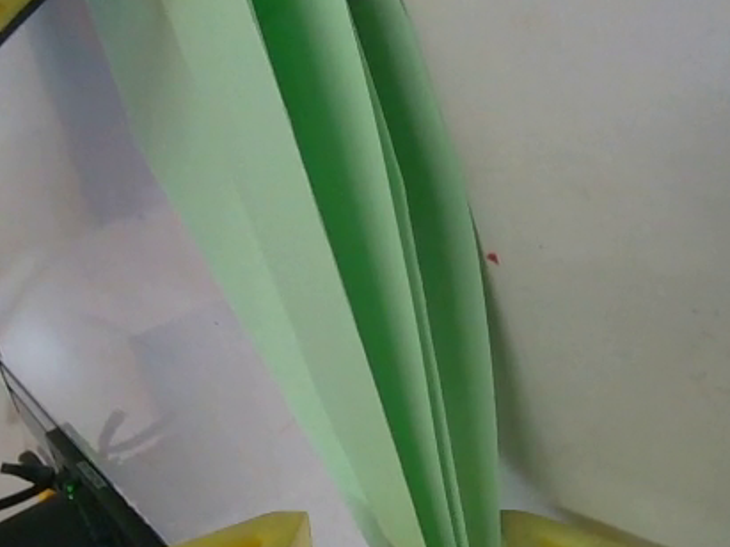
The distance from the camera to the spot at (258, 231) is 10 centimeters.
The spot at (272, 380) has a depth from the camera of 15 centimeters.
As far as I can tell, the spot at (286, 29) is 8 centimeters from the camera.
Comparing the spot at (107, 318) with the spot at (86, 450), the nearer to the camera is the spot at (107, 318).
Measured from the camera, the farther of the spot at (134, 38) and the spot at (107, 411) is the spot at (107, 411).
The distance separating the spot at (134, 38) and the spot at (286, 29) is roughly 6 centimeters.
Measured point to point, the spot at (107, 411) and the spot at (107, 318) are 9 centimeters apart.
